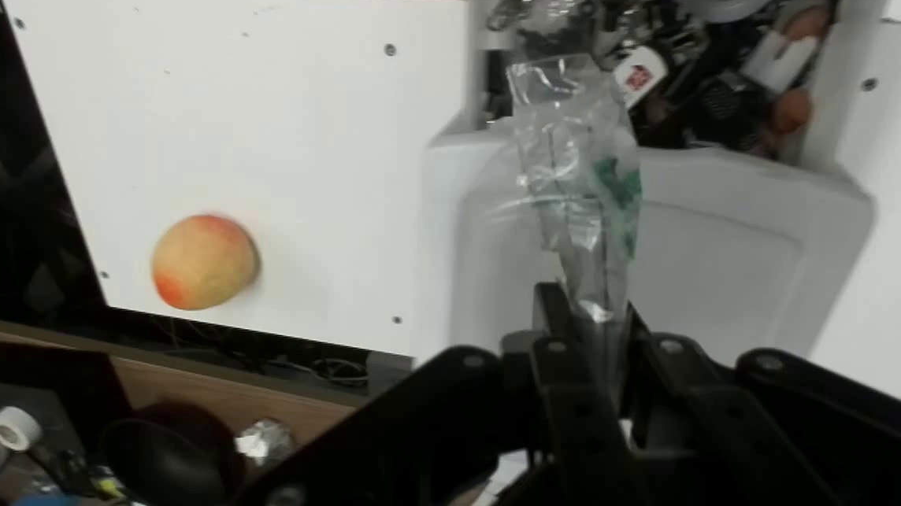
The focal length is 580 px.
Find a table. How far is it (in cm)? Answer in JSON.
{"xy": [307, 129], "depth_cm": 43.0}
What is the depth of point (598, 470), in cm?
8.1
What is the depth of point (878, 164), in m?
0.361
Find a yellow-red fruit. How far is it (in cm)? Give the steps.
Location: (205, 262)
Endpoints: (193, 216), (215, 305)
Apparent span = sqrt((215 - 193)^2 + (305 - 216)^2) = 92 px
Physical span ≈ 7.3 cm
Distance = focal length * physical span / apparent span = 580 * 7.3 / 92 = 46.0 cm
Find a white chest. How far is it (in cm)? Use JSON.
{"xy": [724, 268], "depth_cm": 23.6}
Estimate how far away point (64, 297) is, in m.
1.691
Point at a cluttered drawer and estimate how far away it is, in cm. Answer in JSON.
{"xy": [832, 99], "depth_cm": 34.8}
